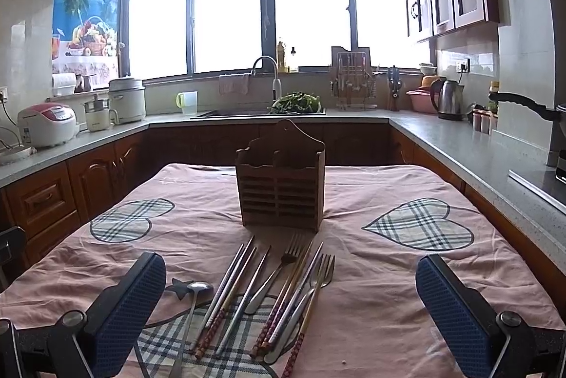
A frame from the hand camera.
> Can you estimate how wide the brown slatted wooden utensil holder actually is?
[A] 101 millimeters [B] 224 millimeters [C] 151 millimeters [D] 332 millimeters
C
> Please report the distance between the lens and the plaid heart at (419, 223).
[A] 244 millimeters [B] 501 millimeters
B
